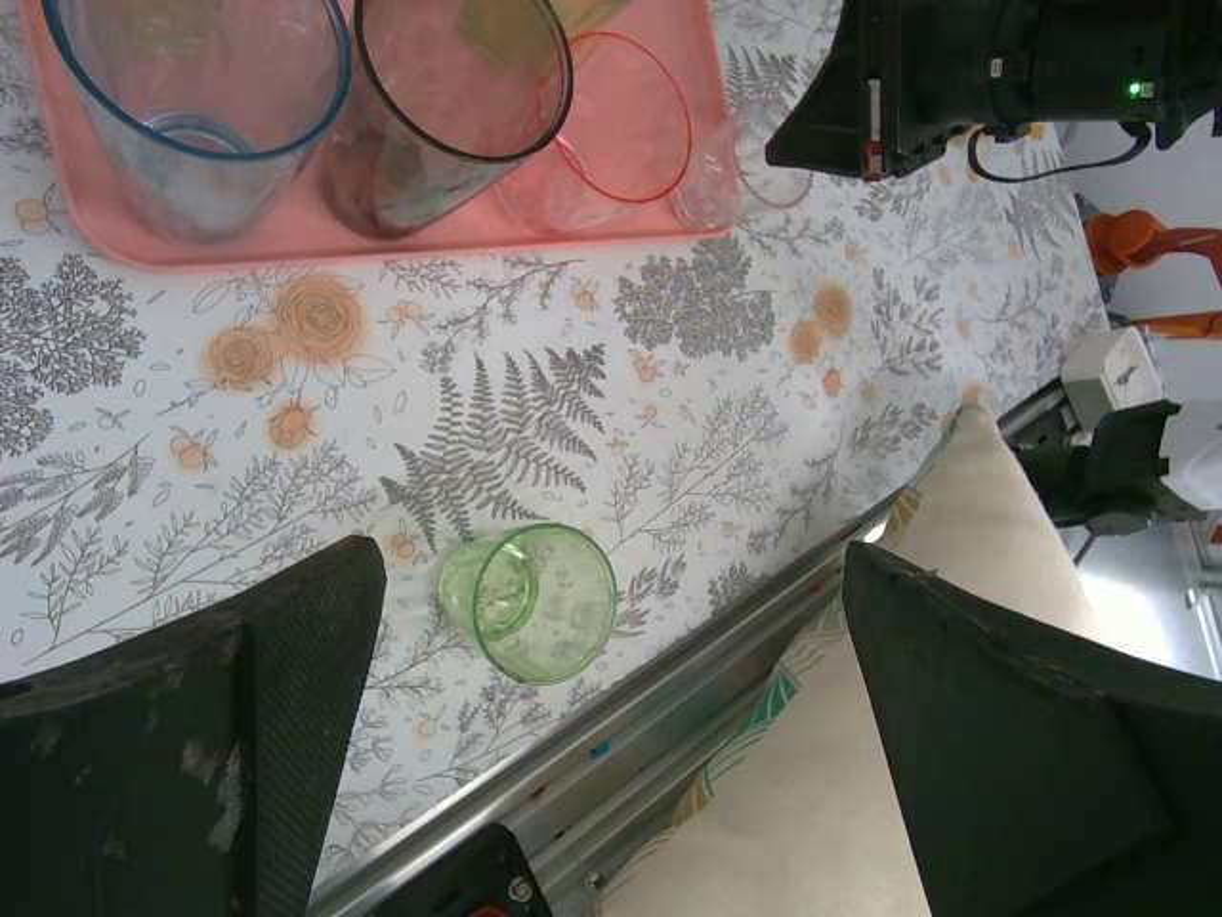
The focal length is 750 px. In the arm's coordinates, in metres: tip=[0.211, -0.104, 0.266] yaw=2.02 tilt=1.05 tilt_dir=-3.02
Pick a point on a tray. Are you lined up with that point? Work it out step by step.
Tray: at (298, 234)
Spot straight below the gripper: (358, 537)
Offset right in the picture ≈ -0.036 m
Offset up in the picture ≈ 0.149 m
Picture right, in the arm's axes = (cos(yaw), sin(yaw)) = (cos(2.02), sin(2.02)) = (-0.434, 0.901)
Picture up, in the arm's axes = (-sin(yaw), cos(yaw)) = (-0.901, -0.434)
Move = offset right × picture right + offset up × picture up = -0.036 × (-0.434, 0.901) + 0.149 × (-0.901, -0.434) = (-0.119, -0.097) m
Goal = tip + move = (0.211, -0.104) + (-0.119, -0.097) = (0.092, -0.201) m
Distance to move = √((-0.119)² + (-0.097)²) = 0.154 m
Lined up (within 0.02 m)? 0.154 ≥ 0.02, so no
